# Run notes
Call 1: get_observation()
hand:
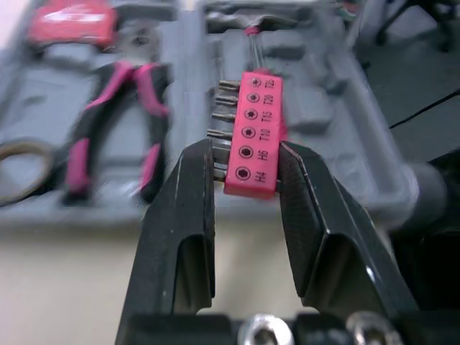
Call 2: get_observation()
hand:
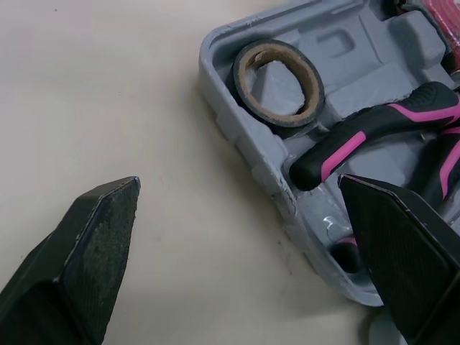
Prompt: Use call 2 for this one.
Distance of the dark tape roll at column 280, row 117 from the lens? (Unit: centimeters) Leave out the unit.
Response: 11.5

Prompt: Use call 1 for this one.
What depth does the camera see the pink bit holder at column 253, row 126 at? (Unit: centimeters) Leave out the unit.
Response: 9.6

